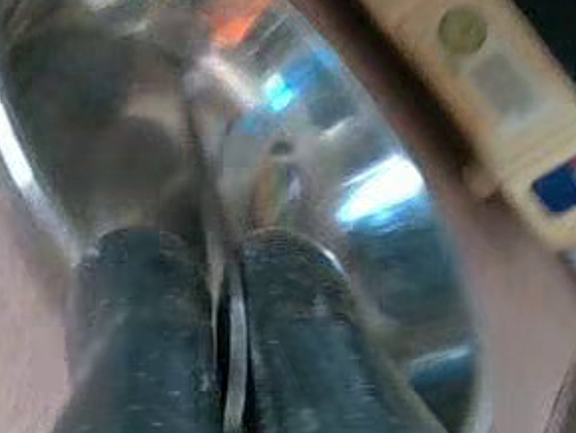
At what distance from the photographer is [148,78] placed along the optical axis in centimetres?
19.5

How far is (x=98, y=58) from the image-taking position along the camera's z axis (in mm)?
186

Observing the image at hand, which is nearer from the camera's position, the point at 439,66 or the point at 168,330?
the point at 168,330

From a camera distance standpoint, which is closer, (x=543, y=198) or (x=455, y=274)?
(x=455, y=274)

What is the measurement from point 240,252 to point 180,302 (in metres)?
0.01

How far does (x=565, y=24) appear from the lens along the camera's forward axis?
341mm

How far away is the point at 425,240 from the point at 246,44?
7.4cm

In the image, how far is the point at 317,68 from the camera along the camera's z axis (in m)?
0.23

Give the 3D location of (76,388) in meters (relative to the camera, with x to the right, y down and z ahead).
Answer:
(-0.018, 0.015, 0.067)

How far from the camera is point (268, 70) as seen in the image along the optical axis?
22.3cm

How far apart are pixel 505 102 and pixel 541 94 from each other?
0.01 metres

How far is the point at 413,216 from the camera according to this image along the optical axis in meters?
0.23

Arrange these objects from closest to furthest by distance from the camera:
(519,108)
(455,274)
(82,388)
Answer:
(82,388) < (455,274) < (519,108)

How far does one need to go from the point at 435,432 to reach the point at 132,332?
26mm

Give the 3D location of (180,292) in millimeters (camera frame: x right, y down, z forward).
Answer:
(-11, 7, 77)

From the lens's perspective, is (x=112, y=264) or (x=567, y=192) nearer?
(x=112, y=264)

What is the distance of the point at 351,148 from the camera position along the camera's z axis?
0.763ft

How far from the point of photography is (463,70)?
0.36 meters

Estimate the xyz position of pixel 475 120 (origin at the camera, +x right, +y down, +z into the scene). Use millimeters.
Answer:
(80, -41, 364)

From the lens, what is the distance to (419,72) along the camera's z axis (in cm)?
37.6

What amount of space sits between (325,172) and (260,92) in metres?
0.03

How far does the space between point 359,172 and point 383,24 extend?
15.7 centimetres

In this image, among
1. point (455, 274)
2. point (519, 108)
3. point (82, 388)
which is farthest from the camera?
point (519, 108)
